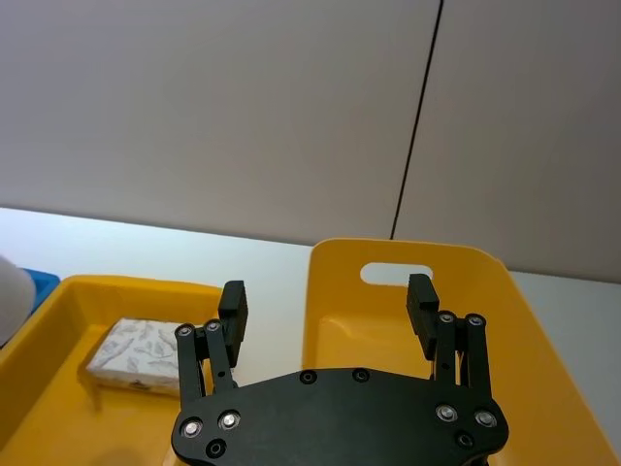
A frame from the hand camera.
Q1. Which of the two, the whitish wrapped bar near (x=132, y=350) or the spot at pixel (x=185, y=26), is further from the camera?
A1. The spot at pixel (x=185, y=26).

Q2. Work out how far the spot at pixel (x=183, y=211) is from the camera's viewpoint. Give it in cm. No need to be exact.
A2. Around 56 centimetres.

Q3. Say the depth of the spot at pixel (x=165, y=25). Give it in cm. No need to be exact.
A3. Around 41 centimetres.

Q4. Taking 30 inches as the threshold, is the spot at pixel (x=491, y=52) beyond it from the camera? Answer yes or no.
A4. No.

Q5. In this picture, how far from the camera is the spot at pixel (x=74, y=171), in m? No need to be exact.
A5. Around 0.54 metres.

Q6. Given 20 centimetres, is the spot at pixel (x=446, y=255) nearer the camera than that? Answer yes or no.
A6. No.

